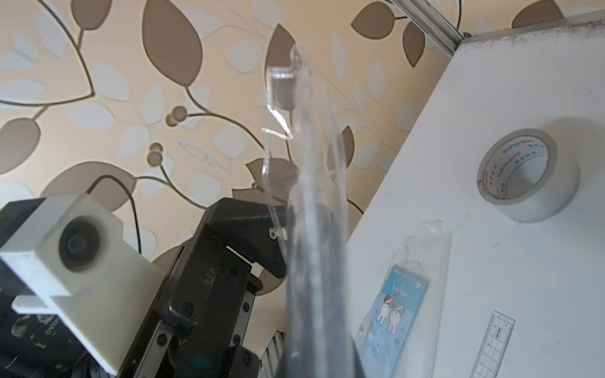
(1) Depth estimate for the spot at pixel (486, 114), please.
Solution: 517 mm
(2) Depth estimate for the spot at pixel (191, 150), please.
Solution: 657 mm
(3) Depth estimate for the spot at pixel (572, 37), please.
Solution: 438 mm
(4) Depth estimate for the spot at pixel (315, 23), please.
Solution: 658 mm
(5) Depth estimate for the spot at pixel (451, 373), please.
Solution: 401 mm
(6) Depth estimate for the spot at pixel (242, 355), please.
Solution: 212 mm
